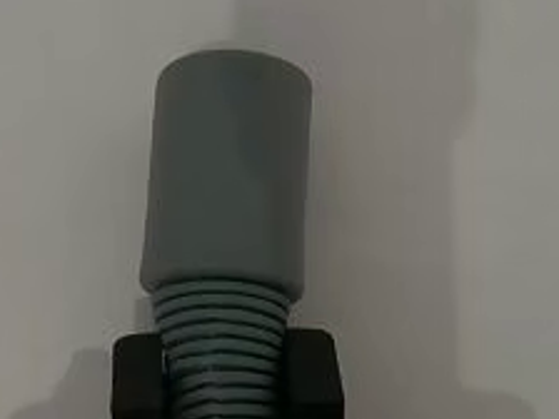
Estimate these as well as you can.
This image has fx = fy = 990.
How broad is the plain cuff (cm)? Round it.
3
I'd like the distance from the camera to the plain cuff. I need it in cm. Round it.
18
